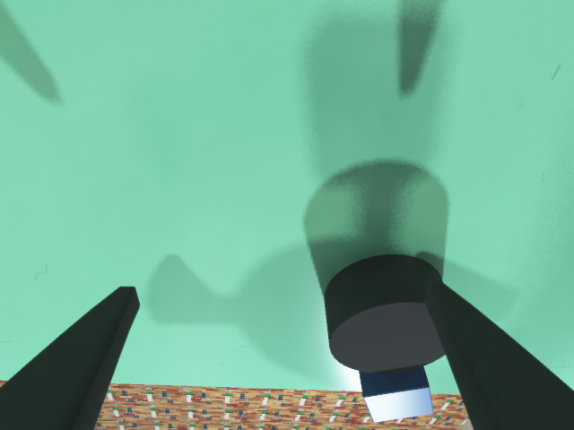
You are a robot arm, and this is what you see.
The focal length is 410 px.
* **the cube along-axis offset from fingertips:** 1.0 centimeters.
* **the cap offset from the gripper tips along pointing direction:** 0.8 centimeters.
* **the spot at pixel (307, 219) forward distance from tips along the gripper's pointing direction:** 2.6 centimeters.
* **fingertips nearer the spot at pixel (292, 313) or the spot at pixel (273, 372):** The spot at pixel (292, 313).
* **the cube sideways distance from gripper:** Right by 4.7 centimeters.
